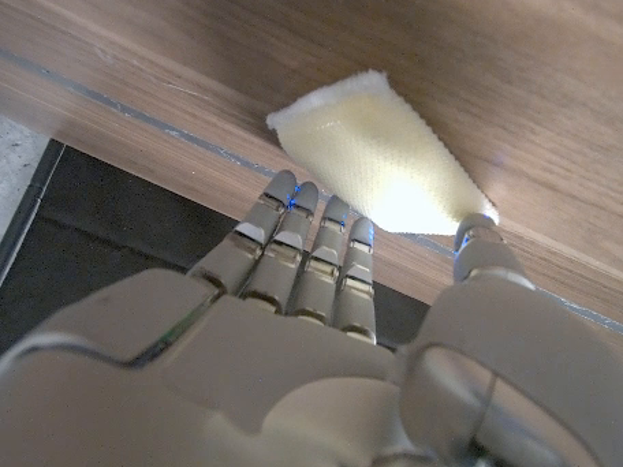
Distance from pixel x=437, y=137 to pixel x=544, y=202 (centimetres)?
6.3
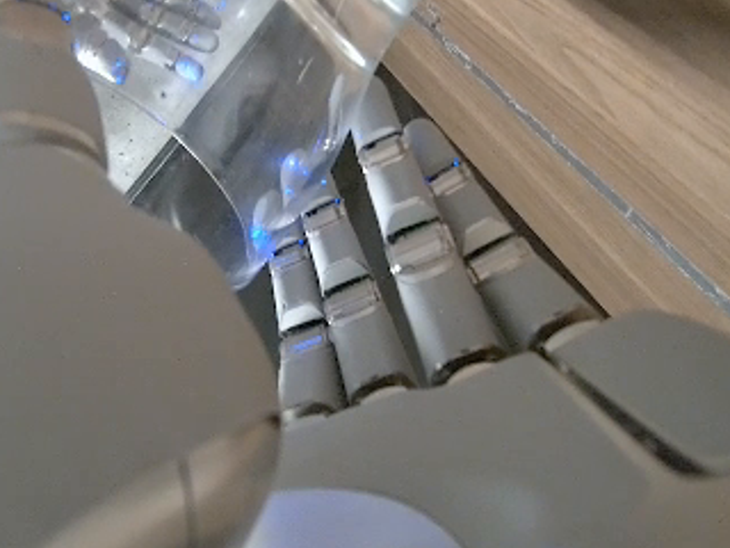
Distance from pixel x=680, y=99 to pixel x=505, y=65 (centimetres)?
14.3
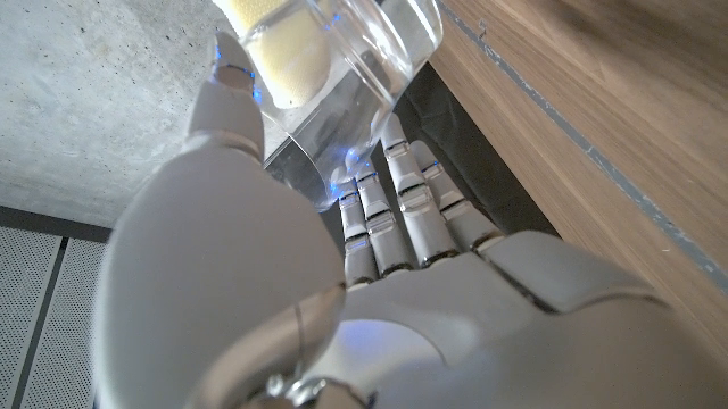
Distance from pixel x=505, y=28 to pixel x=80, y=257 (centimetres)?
163.1
